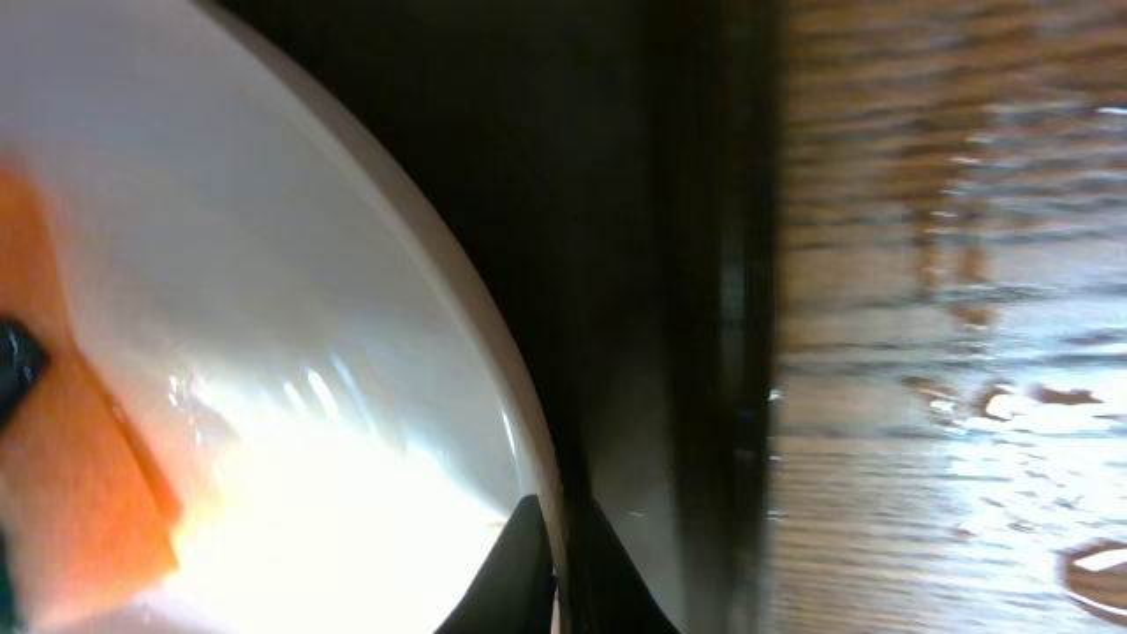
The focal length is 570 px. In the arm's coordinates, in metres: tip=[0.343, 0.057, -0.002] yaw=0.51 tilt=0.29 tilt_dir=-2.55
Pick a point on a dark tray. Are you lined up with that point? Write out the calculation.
Dark tray: pixel (615, 210)
Where the gripper would land: (567, 497)
Error right in the image ≈ 0.006 m
Error up in the image ≈ 0.053 m
Image right, in the arm's axes = (cos(yaw), sin(yaw)) = (cos(0.51), sin(0.51)) = (0.873, 0.488)
Image up, in the arm's axes = (-sin(yaw), cos(yaw)) = (-0.488, 0.873)
Move = error right × image right + error up × image up = 0.006 × (0.873, 0.488) + 0.053 × (-0.488, 0.873) = (-0.021, 0.049) m
Goal = tip + move = (0.343, 0.057) + (-0.021, 0.049) = (0.322, 0.106) m
Distance to move = √((-0.021)² + 0.049²) = 0.053 m
Lined up (within 0.02 m)? 0.053 ≥ 0.02, so no
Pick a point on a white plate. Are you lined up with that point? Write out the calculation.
White plate: pixel (265, 229)
Where the gripper would land: (567, 497)
Error right in the image ≈ -0.056 m
Error up in the image ≈ 0.044 m
Image right, in the arm's axes = (cos(yaw), sin(yaw)) = (cos(0.51), sin(0.51)) = (0.873, 0.488)
Image up, in the arm's axes = (-sin(yaw), cos(yaw)) = (-0.488, 0.873)
Move = error right × image right + error up × image up = -0.056 × (0.873, 0.488) + 0.044 × (-0.488, 0.873) = (-0.070, 0.011) m
Goal = tip + move = (0.343, 0.057) + (-0.070, 0.011) = (0.273, 0.068) m
Distance to move = √((-0.070)² + 0.011²) = 0.071 m
Lined up (within 0.02 m)? 0.071 ≥ 0.02, so no
